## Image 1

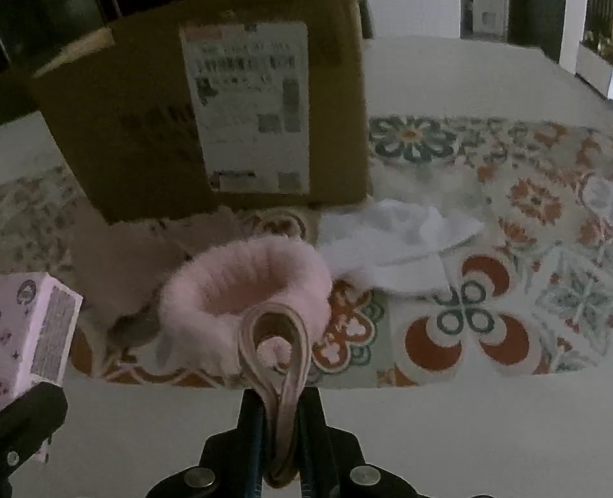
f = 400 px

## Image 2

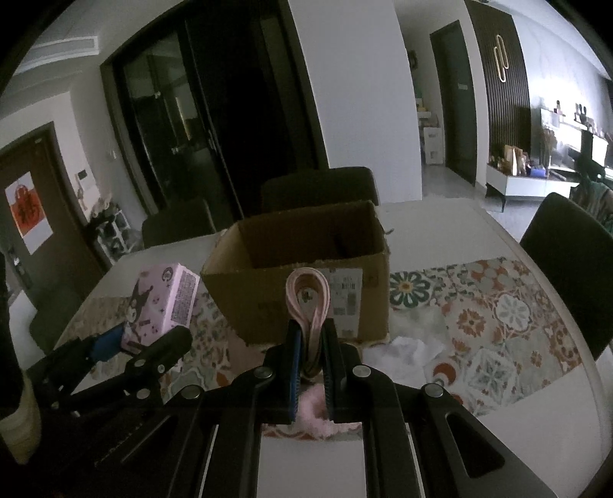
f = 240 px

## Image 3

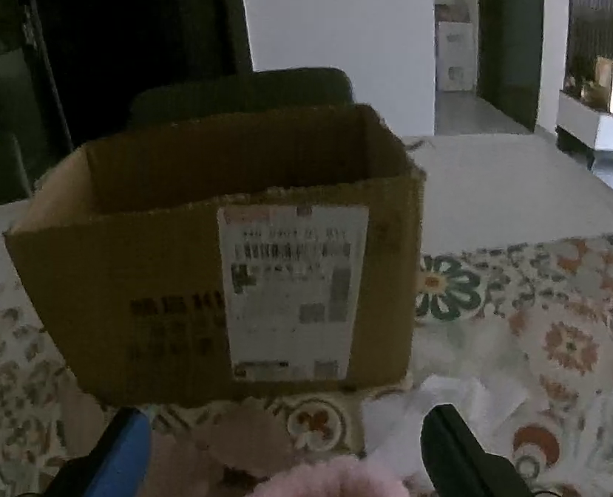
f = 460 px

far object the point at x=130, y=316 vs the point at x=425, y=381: The point at x=425, y=381
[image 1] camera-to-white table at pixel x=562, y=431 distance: 16.2 cm
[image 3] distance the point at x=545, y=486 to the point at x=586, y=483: 2.9 cm
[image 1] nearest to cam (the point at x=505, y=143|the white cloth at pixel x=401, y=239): The white cloth at pixel x=401, y=239
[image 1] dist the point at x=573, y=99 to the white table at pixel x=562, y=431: 45.2 cm
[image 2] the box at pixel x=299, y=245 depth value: 40.5 cm
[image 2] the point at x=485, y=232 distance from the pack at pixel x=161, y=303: 62.1 cm
